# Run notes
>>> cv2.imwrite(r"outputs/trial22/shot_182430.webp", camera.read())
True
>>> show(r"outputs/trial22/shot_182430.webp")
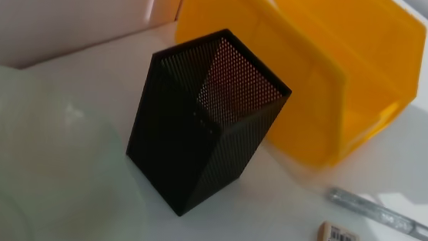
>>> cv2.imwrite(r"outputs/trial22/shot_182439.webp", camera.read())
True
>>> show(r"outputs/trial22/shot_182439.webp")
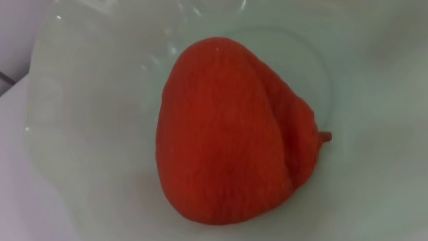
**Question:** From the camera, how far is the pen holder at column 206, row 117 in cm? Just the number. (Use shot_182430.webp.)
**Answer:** 29.1

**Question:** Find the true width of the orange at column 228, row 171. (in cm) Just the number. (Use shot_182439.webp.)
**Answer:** 7.6

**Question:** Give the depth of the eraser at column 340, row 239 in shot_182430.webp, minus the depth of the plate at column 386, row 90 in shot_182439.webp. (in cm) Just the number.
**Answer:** 14.9

